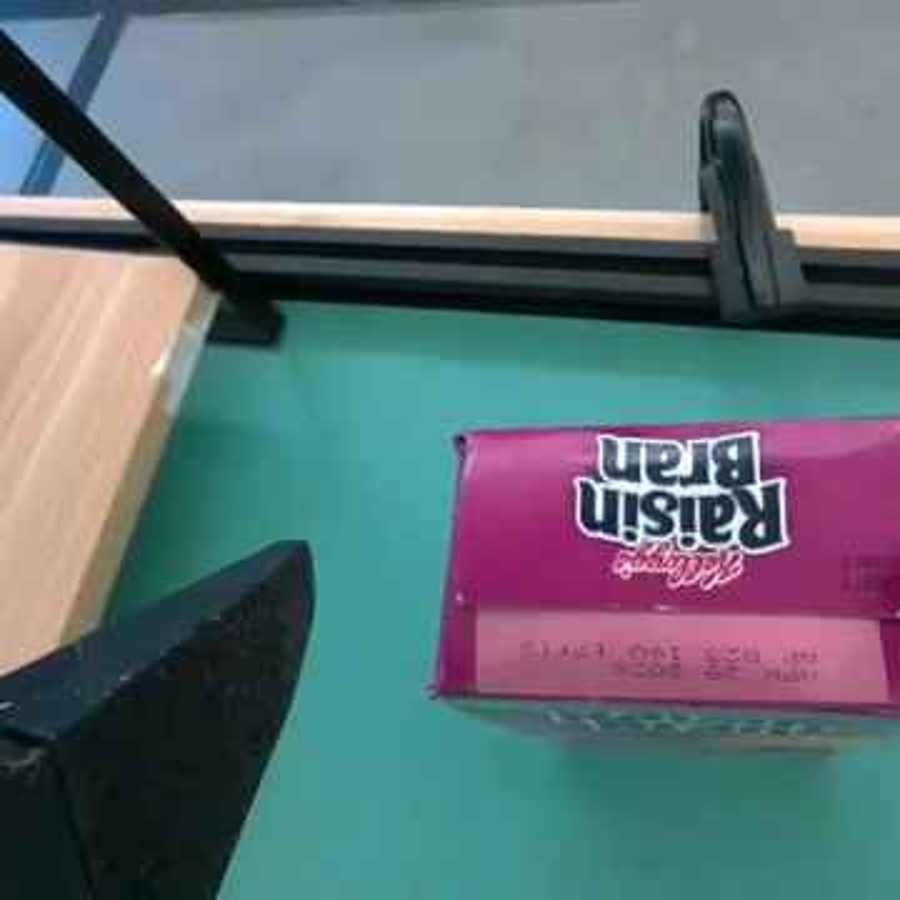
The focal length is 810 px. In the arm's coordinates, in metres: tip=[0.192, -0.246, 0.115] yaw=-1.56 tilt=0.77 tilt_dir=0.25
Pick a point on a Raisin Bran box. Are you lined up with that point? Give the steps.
Raisin Bran box: at (683, 568)
Spot straight below the gripper: (636, 589)
Offset right in the image ≈ 0.007 m
Offset up in the image ≈ 0.002 m
Image right, in the arm's axes = (cos(yaw), sin(yaw)) = (cos(-1.56), sin(-1.56)) = (0.011, -1.000)
Image up, in the arm's axes = (-sin(yaw), cos(yaw)) = (1.000, 0.011)
Move = offset right × image right + offset up × image up = 0.007 × (0.011, -1.000) + 0.002 × (1.000, 0.011) = (0.002, -0.007) m
Goal = tip + move = (0.192, -0.246) + (0.002, -0.007) = (0.194, -0.253) m
Distance to move = √(0.002² + (-0.007)²) = 0.007 m
Lined up (within 0.02 m)? 0.007 < 0.02, so yes
